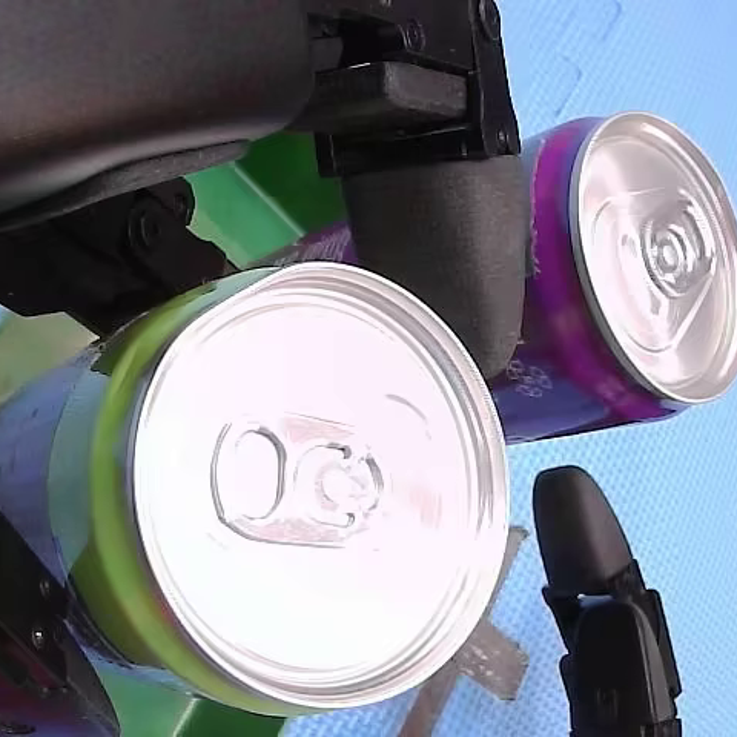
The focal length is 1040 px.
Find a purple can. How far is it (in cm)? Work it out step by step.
Location: (639, 290)
Opposite edges: (591, 118), (634, 421)
Size in the image = sqrt((634 - 591)^2 + (421 - 118)^2) = 306 px
Physical size ≈ 5.2 cm
Distance from the camera = focal length * physical size / size in the image = 1040 * 5.2 / 306 = 17.7 cm
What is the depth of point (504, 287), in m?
0.151
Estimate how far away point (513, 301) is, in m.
0.153
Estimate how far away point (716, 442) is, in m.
0.421
